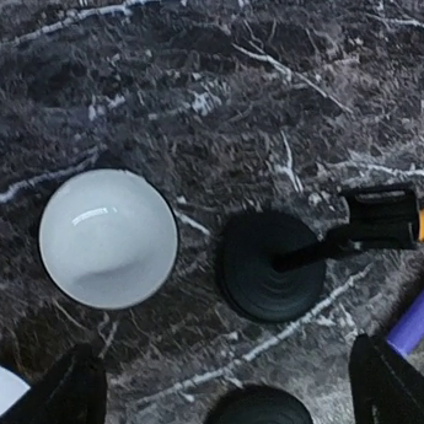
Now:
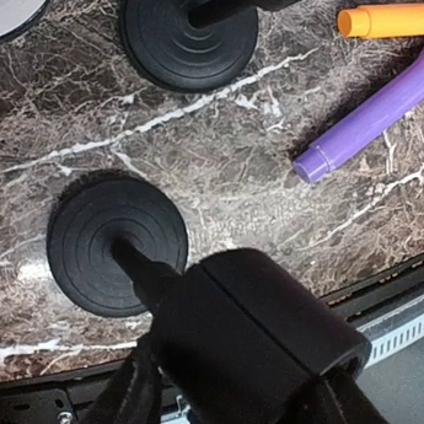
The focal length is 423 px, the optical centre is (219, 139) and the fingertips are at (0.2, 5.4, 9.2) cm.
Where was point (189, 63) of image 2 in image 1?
[278, 300]
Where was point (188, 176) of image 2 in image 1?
[289, 388]
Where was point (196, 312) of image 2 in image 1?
out of view
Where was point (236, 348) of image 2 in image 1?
out of view
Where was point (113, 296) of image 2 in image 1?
out of view
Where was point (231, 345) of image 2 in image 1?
out of view
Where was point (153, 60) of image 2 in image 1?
[251, 304]
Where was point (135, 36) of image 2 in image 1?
[235, 287]
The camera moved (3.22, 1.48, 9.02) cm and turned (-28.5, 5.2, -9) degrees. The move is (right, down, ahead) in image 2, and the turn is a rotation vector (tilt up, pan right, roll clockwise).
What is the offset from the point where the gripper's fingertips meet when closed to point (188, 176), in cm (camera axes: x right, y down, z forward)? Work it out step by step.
Match in image 1: (289, 388)
Lens distortion: too large to triangulate
Depth by eye ≈ 33.6 cm
Right of the camera = (x − centre x) × depth / focal length = (188 − 219) × 33.6 / 423 = -2.5 cm
Down from the camera = (y − centre y) × depth / focal length = (176 − 139) × 33.6 / 423 = 2.9 cm
Offset = (right, down, depth) − fingertips = (-2.5, 2.9, 33.6) − (0.2, 5.4, 9.2) = (-2.7, -2.5, 24.4) cm
Would the fingertips close on that exact spot? no
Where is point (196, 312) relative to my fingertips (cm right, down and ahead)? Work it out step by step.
Match in image 1: out of view, so can't triangulate
Depth by eye ≈ 8.6 cm
Right of the camera ≈ -0.5 cm
Down from the camera ≈ 3.7 cm
Offset = (right, down, depth) − fingertips = (-0.5, 3.7, 8.6) − (0.2, 5.4, 9.2) = (-0.7, -1.7, -0.6) cm
Would the fingertips close on that exact spot? maybe
